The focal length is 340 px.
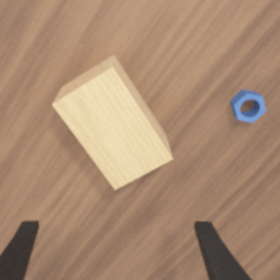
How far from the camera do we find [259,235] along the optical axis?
0.642 ft

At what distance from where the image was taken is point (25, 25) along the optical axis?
0.139 meters

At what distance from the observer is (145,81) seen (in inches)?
6.05

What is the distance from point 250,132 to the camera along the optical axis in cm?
16.8

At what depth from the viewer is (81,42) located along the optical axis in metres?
0.144

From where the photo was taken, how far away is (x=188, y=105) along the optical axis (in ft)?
0.525

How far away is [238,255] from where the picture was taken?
0.201 meters

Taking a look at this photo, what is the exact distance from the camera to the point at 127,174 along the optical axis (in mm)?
148
